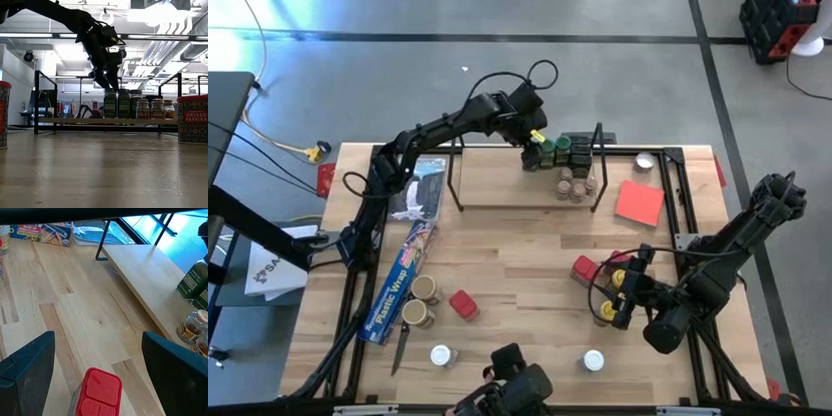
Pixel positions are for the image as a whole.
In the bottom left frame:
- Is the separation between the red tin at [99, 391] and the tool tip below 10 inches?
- yep
